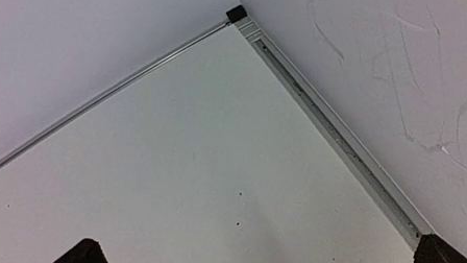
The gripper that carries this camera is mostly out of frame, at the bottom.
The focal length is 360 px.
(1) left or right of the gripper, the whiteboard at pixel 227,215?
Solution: left
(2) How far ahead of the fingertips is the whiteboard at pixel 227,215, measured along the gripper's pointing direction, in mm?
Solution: 191
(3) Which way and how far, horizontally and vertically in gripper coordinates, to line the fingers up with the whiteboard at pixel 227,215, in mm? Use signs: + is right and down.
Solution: (-35, 193)
